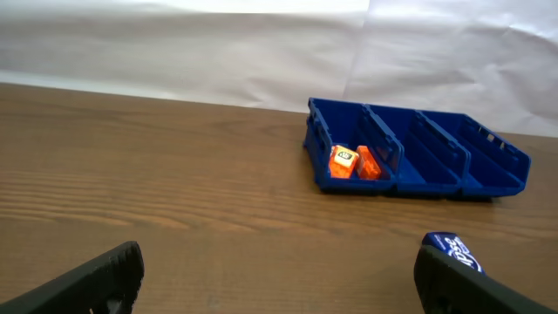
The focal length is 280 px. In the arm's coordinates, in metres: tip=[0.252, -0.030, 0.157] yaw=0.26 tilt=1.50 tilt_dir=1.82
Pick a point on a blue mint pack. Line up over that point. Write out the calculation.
Blue mint pack: pixel (449, 246)
Spot straight below the gripper: below the picture
Error right in the picture ≈ 0.204 m
Error up in the picture ≈ 0.160 m
Picture right, in the arm's axes = (cos(yaw), sin(yaw)) = (cos(0.26), sin(0.26)) = (0.966, 0.257)
Picture up, in the arm's axes = (-sin(yaw), cos(yaw)) = (-0.257, 0.966)
Move = error right * picture right + error up * picture up = 0.204 * (0.966, 0.257) + 0.160 * (-0.257, 0.966) = (0.156, 0.207) m
Goal = tip + move = (0.252, -0.030) + (0.156, 0.207) = (0.408, 0.177) m
Distance to move = sqrt(0.156^2 + 0.207^2) = 0.259 m
Already lined up (within 0.02 m)? 0.259 >= 0.02, so no
